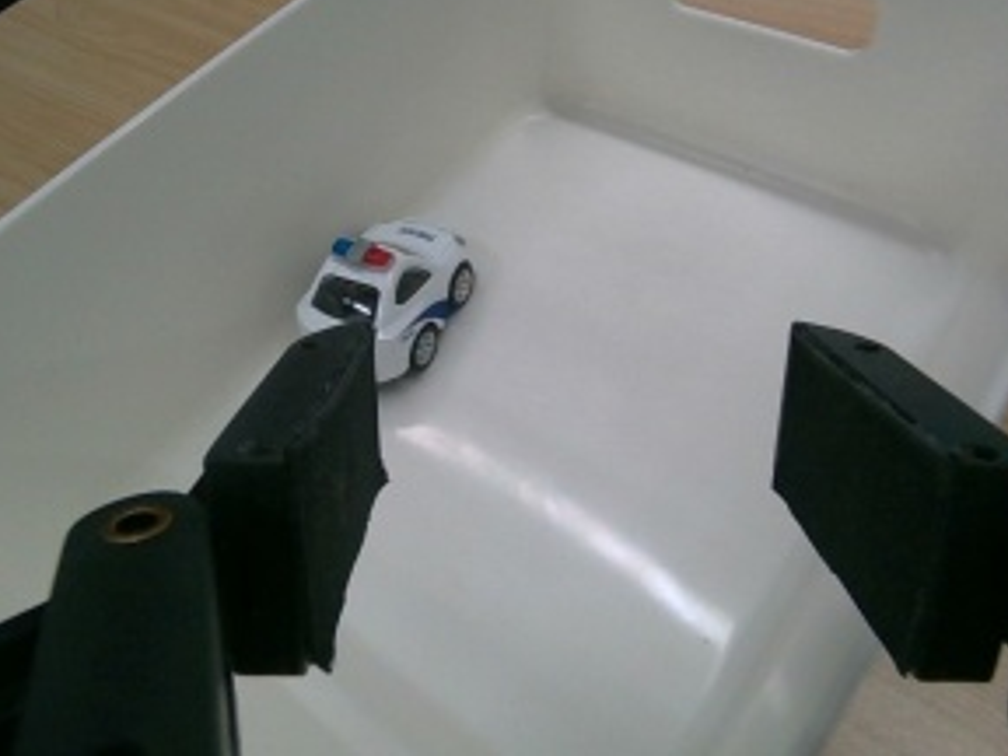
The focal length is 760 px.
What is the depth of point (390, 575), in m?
0.213
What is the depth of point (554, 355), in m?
0.248
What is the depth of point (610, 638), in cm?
19.5
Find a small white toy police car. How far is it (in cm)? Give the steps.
Pixel: (393, 278)
Opposite edges: (330, 256), (445, 323)
Span in pixels = √((445 − 330)² + (323 − 256)²) = 133 px
Real span ≈ 4.2 cm
Depth = focal length × real span ÷ span in pixels = 760 × 4.2 ÷ 133 = 24.0 cm
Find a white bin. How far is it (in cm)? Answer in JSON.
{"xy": [708, 180], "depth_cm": 28.2}
